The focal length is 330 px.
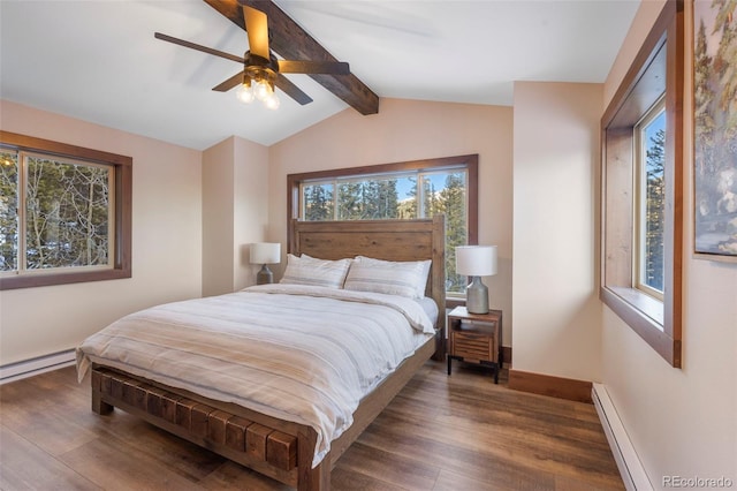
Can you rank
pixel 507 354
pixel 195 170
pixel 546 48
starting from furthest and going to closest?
pixel 195 170 > pixel 507 354 > pixel 546 48

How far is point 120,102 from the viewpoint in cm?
322

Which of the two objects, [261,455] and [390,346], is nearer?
[261,455]

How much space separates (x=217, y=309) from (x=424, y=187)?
2.52m

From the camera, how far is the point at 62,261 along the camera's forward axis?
3.41 metres

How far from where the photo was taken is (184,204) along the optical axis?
171 inches

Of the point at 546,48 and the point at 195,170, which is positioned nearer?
the point at 546,48

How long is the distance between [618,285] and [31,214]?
16.7ft

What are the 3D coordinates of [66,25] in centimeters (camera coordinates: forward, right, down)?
(233, -210, -153)

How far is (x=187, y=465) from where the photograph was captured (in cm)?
186

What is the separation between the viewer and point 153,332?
2.10 metres

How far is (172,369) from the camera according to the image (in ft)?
6.19

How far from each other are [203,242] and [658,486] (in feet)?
15.8

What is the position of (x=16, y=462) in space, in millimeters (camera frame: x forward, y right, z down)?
(1865, -1959, 1209)

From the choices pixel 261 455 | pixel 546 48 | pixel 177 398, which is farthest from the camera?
pixel 546 48

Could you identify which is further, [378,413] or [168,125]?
[168,125]

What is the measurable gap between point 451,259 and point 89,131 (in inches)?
159

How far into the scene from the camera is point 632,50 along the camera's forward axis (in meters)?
1.84

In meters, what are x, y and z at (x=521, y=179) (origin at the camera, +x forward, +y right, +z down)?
(2.74, 1.25, -0.54)

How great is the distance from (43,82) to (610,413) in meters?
4.93

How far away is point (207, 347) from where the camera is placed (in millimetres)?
1863

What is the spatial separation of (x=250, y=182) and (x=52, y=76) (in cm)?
210

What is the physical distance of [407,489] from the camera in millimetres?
1672
